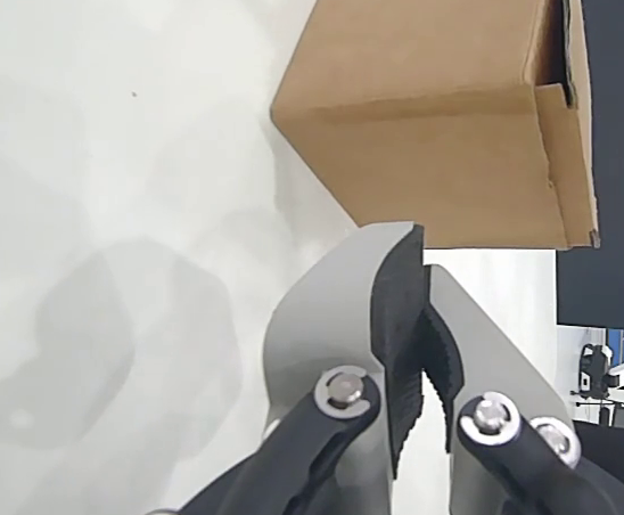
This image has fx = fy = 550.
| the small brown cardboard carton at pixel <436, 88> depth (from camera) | 148 mm |
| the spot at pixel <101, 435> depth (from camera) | 132 mm |
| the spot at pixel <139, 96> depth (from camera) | 141 mm |
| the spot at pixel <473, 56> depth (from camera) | 147 mm |
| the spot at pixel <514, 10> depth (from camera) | 148 mm |
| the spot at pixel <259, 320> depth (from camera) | 177 mm |
